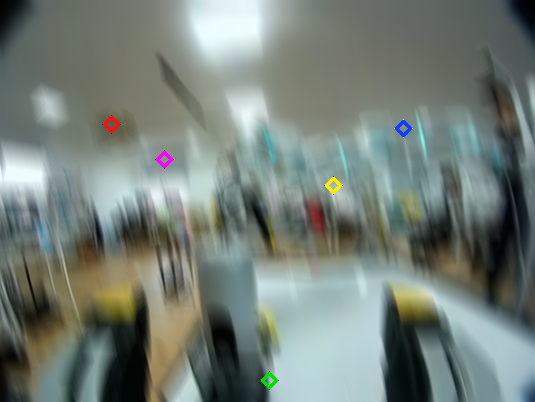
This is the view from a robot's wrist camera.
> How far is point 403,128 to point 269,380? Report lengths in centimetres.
Somewhere around 85.9 cm.
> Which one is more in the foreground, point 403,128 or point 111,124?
Pretty sure it's point 403,128.
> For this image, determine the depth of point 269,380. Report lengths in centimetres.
I'd estimate 18.9 cm.
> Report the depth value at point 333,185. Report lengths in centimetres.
I'd estimate 162.9 cm.
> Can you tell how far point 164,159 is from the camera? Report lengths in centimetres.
That's 499.5 cm.
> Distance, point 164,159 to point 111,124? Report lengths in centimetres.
Straight line: 221.3 cm.
